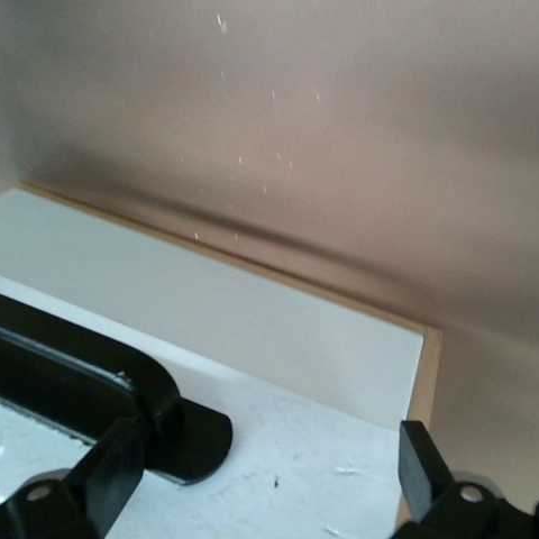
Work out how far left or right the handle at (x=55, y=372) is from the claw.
left by 87 millimeters
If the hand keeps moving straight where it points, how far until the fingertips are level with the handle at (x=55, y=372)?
approx. 8 millimeters
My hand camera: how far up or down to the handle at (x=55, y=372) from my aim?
up by 19 millimeters
